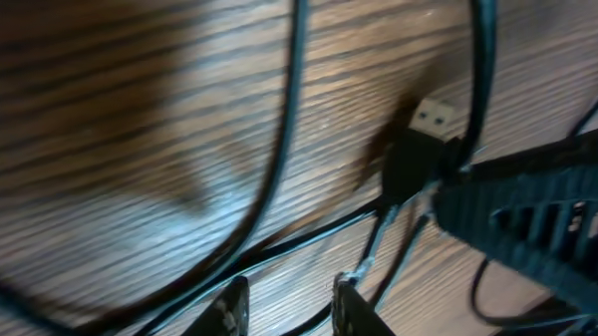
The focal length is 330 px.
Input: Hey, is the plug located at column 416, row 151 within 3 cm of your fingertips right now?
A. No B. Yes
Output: A.
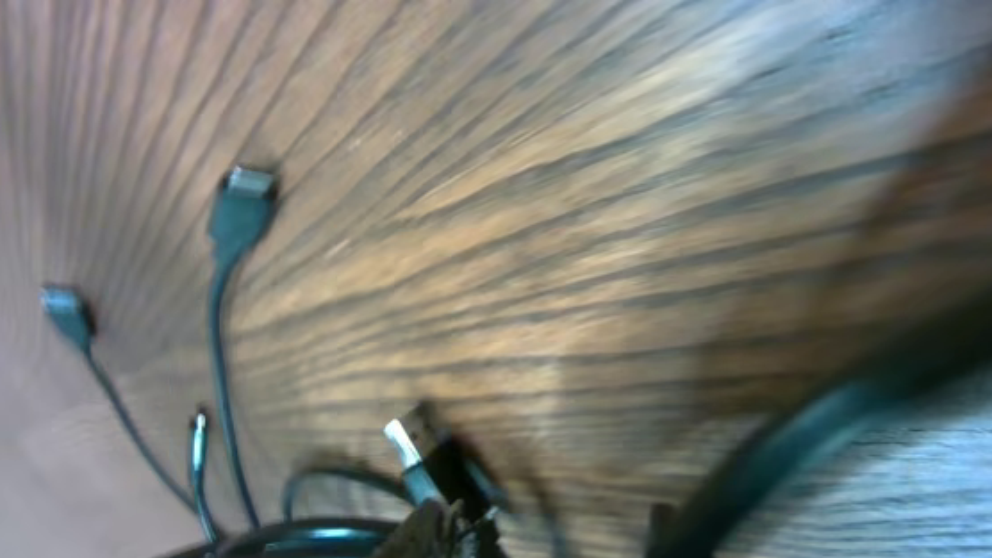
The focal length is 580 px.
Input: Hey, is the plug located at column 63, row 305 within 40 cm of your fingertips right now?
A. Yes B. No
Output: A.
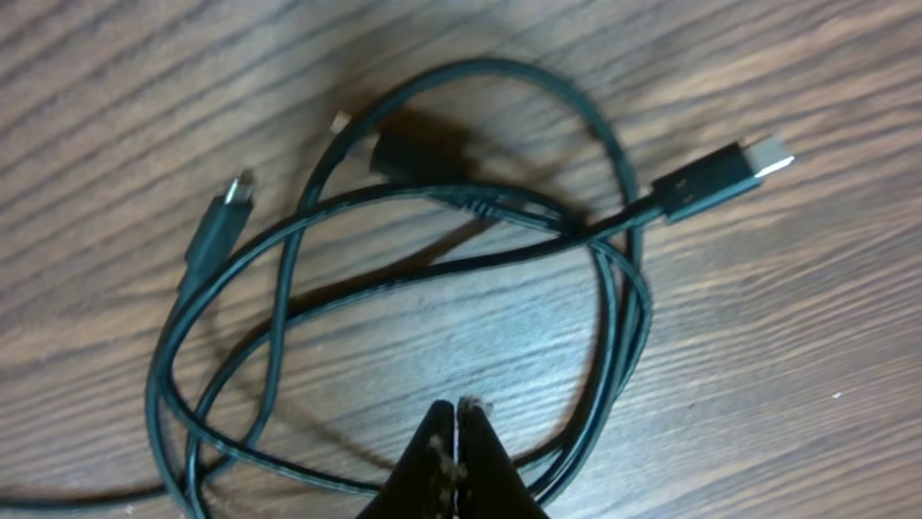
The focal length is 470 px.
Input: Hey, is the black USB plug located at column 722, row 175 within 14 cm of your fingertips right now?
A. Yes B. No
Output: A.
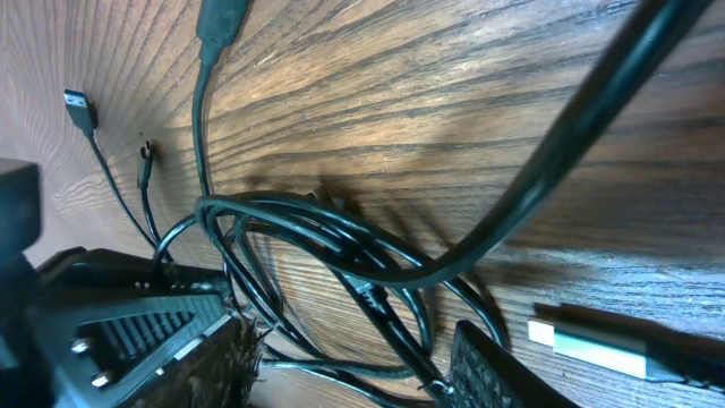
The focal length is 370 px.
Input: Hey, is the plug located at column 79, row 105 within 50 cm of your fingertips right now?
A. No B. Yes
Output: B.
